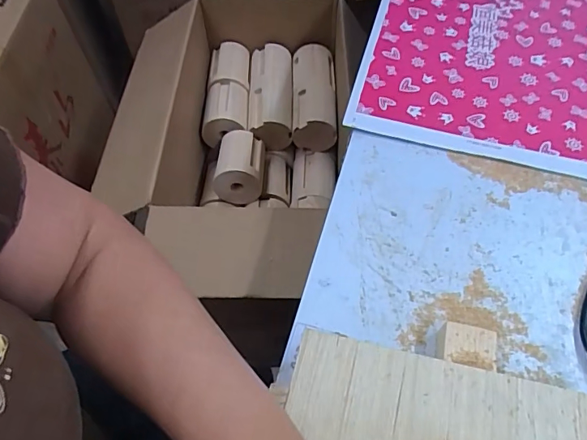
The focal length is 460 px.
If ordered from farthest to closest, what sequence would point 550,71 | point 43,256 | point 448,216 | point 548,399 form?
1. point 550,71
2. point 448,216
3. point 548,399
4. point 43,256

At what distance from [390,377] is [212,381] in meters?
0.124

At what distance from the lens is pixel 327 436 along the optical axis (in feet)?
0.930

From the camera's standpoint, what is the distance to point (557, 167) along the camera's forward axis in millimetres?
442

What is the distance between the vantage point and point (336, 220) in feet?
1.342

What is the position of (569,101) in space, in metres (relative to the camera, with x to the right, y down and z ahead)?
(0.297, -0.126, 0.493)

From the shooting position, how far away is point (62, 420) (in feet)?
0.687

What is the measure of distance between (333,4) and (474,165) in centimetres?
51.2

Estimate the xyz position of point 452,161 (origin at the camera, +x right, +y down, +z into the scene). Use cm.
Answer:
(15.5, -5.6, 44.7)

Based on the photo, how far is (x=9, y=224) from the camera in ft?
0.740

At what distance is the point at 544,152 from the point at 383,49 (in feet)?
0.683

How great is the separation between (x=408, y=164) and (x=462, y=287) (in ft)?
0.432

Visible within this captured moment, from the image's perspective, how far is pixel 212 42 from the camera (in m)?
0.914

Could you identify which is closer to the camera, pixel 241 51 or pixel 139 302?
pixel 139 302

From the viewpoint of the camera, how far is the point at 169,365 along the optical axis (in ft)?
0.820

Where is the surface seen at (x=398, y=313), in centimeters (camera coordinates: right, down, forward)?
(8.3, 7.4, 36.0)

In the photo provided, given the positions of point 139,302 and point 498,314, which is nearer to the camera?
point 139,302

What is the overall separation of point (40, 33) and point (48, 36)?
1.2 cm

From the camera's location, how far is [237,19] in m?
0.854

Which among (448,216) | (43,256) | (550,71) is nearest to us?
(43,256)

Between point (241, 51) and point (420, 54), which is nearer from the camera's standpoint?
point (420, 54)

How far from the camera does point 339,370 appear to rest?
0.306m

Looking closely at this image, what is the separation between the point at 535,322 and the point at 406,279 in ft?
0.340
